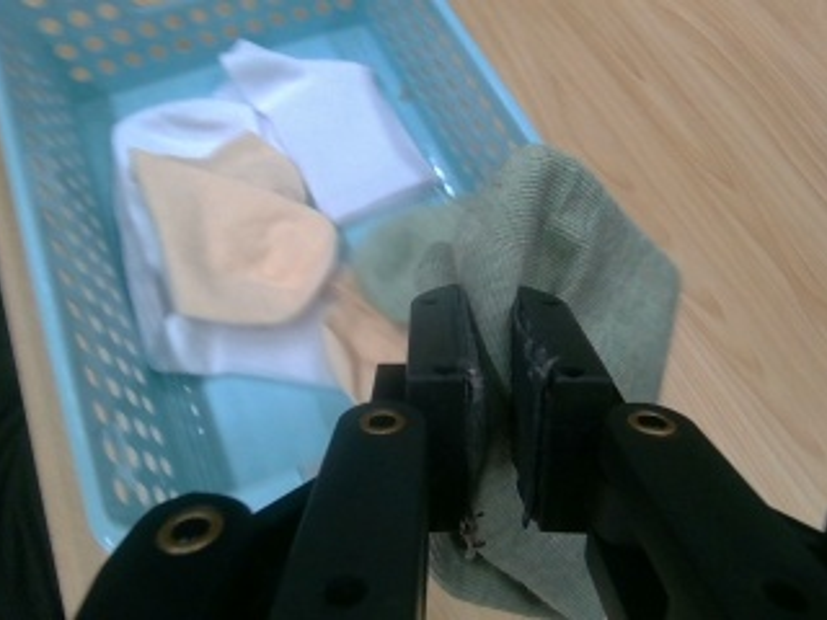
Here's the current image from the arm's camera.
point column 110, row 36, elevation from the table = 0.04 m.
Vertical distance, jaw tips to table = 0.17 m.
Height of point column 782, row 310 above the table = 0.00 m.
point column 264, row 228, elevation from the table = 0.02 m.
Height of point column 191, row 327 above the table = 0.02 m.
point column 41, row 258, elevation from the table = 0.08 m.
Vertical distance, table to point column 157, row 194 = 0.03 m.
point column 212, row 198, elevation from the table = 0.03 m.
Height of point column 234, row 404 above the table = 0.00 m.
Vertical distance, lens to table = 0.28 m.
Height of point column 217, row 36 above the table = 0.02 m.
